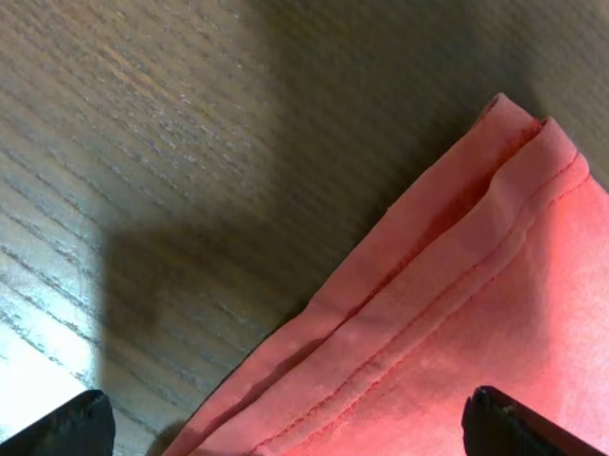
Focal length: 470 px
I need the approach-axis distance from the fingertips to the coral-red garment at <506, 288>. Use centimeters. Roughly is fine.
5
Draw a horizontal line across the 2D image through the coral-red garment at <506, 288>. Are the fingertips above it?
No.
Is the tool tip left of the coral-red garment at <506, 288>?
Yes.
